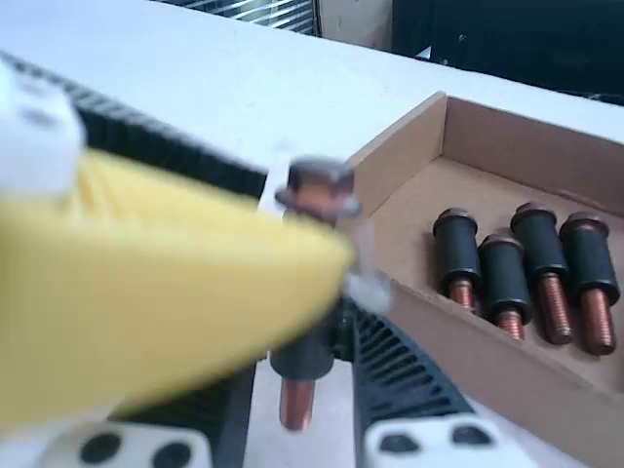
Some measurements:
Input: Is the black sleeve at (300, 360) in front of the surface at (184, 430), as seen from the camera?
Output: nope
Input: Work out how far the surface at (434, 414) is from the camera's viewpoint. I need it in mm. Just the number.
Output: 84
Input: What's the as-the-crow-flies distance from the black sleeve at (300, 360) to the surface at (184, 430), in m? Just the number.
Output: 0.045
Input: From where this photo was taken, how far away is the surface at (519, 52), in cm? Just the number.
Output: 69.0
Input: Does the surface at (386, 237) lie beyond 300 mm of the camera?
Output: nope
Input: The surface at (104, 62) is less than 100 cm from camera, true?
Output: yep
